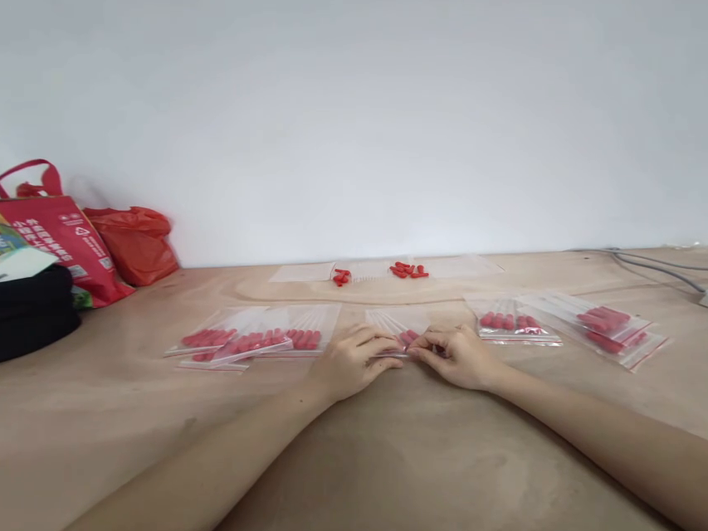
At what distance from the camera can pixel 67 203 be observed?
0.511 meters

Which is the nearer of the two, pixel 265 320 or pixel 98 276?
pixel 265 320

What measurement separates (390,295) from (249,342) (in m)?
0.250

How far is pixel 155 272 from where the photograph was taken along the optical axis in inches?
26.42

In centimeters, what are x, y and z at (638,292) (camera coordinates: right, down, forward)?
(49.1, 6.3, 42.5)

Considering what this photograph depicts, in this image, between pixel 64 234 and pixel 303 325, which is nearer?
pixel 303 325

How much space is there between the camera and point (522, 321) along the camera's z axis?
1.226 feet

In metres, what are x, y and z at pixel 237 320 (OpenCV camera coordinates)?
(-0.192, 0.122, 0.448)

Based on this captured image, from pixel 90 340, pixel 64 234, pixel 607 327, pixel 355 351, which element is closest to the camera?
pixel 355 351

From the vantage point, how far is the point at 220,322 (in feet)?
1.468

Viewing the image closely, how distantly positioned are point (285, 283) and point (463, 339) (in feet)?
1.323

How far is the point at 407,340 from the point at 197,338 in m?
0.308

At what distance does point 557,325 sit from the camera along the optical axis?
1.179 ft

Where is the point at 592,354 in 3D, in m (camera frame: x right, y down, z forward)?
(0.295, 0.146, 0.310)

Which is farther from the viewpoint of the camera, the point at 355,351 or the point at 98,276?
the point at 98,276

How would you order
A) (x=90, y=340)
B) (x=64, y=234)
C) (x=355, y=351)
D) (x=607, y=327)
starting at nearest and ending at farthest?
(x=355, y=351), (x=607, y=327), (x=90, y=340), (x=64, y=234)

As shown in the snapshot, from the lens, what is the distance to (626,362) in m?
0.291

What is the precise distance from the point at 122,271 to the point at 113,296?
78 mm

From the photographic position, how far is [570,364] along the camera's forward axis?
0.301m

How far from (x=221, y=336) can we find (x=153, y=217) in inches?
17.29

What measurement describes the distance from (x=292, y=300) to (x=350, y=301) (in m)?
0.114

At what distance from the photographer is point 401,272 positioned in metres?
0.564

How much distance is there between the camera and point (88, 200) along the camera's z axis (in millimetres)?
660
